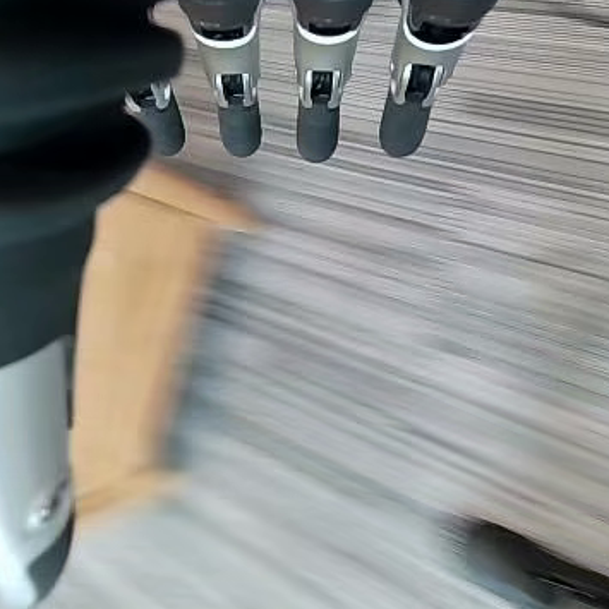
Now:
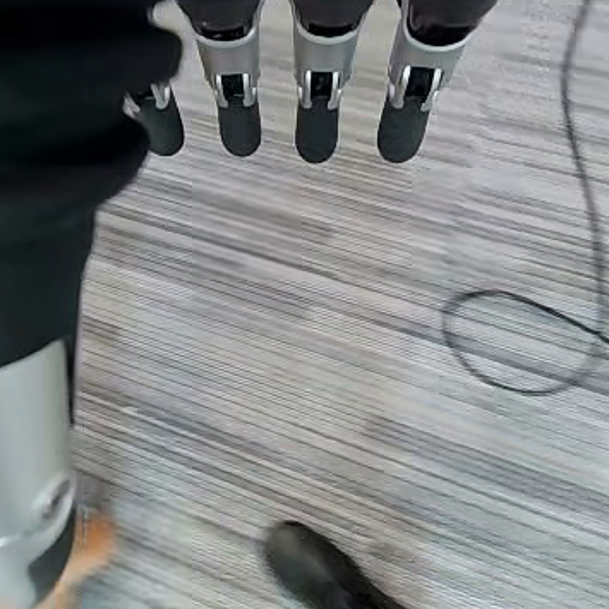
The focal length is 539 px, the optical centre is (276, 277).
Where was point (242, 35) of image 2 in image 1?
on the gripper
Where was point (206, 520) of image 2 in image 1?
[351, 216]
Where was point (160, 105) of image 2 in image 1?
on the gripper
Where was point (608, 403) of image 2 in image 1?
out of view
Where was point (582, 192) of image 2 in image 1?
out of view
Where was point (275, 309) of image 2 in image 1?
hidden
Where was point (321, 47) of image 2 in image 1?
on the gripper
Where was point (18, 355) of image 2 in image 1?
on the gripper
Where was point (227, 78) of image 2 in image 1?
on the gripper
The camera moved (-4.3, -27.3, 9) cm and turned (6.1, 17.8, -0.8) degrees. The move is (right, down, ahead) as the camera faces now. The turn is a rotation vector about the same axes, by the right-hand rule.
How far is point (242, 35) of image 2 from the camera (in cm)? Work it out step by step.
In image 1: it moves with the camera, so can't triangulate
Depth by eye ≈ 13.4 cm
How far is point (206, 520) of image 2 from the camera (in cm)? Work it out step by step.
In image 1: (351, 216)
Lens distortion: small
With the camera's turn undone = (351, 216) rotated by (-6.1, -17.8, 0.8) degrees = (182, 274)
Shift in y = 274 − 520 = -246 px
Pixels from centre = 274 − 277 = -3 px
Depth = (focal length × move down − pixels from centre × move ahead) / shift = (539 × (-27.3) − (-3) × 9) / (-246) = (-14714.7 − (-27)) / (-246) = -14687.7 / (-246) = 59.7 cm
